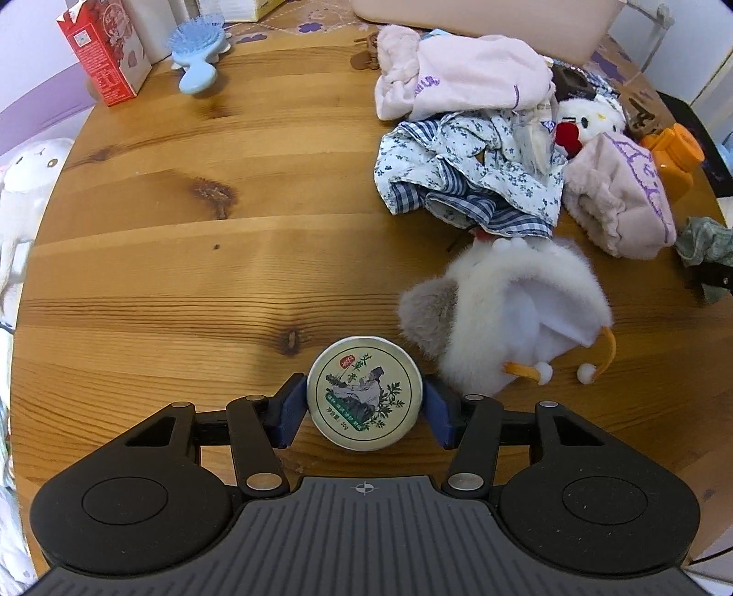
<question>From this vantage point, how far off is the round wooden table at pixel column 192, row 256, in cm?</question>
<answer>Around 20.6 cm</answer>
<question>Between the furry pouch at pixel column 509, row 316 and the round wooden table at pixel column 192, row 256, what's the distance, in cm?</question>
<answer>Around 19.2 cm</answer>
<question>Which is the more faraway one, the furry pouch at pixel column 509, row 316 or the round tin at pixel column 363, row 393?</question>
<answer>The furry pouch</answer>
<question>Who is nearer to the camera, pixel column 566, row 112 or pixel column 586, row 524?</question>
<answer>Pixel column 586, row 524</answer>
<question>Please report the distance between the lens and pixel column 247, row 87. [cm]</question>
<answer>Around 25.2 cm</answer>
